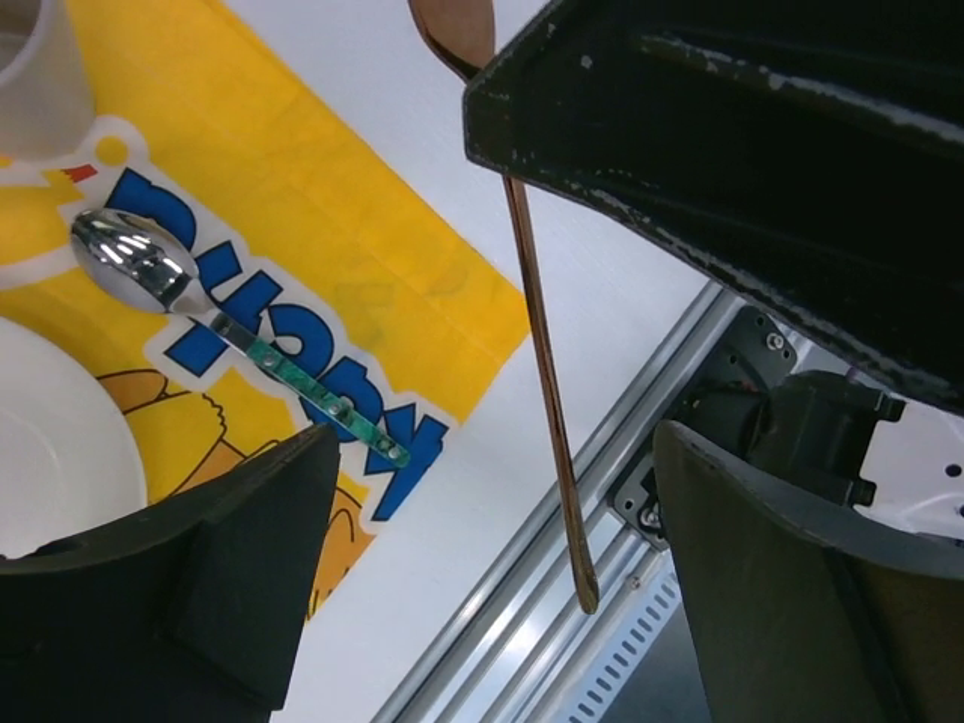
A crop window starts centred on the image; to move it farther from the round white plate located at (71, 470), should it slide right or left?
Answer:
right
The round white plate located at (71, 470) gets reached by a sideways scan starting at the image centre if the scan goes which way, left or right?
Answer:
left
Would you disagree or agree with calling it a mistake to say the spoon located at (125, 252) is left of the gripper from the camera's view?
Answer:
disagree
